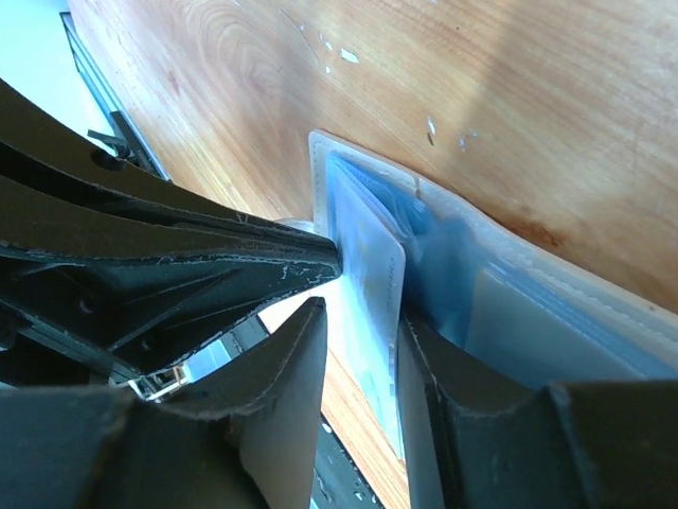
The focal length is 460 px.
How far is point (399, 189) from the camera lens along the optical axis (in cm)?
13.1

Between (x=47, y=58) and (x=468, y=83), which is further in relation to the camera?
(x=47, y=58)

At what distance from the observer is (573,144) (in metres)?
0.085

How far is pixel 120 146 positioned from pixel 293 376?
1.511 feet

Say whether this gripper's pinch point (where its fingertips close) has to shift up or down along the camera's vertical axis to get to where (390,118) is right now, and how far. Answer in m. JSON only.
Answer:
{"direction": "up", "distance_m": 0.056}

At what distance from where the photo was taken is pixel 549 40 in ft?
0.269

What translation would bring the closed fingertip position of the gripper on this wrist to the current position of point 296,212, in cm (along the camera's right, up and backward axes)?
(-2.1, 3.6, -5.6)

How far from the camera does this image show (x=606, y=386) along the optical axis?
1.32 inches

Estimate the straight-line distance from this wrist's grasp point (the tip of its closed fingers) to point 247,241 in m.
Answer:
0.038

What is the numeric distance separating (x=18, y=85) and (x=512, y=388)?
73.7 cm

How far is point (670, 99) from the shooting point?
0.069m

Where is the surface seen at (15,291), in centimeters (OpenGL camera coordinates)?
(-8.4, -0.9, -12.1)

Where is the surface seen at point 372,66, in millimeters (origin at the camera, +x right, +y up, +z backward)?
(9, 53, -127)

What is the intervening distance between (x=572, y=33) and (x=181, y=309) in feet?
0.458

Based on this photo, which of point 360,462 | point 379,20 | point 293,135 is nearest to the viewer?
point 379,20

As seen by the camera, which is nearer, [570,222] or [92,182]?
[570,222]

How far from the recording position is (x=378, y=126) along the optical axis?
13.4cm

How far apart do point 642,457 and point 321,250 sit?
13.3 centimetres

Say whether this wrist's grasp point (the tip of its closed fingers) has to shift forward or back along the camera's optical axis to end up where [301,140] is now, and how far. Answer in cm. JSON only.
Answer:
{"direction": "forward", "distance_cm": 2.8}

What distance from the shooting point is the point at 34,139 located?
0.123 meters

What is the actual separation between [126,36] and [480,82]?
0.345 metres

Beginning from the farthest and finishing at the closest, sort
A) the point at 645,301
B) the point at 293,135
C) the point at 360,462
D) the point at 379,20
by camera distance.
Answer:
the point at 360,462 → the point at 293,135 → the point at 379,20 → the point at 645,301

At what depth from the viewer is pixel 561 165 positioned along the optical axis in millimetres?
89

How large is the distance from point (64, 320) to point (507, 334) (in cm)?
12.3

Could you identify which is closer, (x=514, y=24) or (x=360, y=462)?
(x=514, y=24)

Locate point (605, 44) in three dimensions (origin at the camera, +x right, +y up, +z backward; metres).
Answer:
(0.045, 0.036, -0.074)

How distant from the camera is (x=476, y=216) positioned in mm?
111
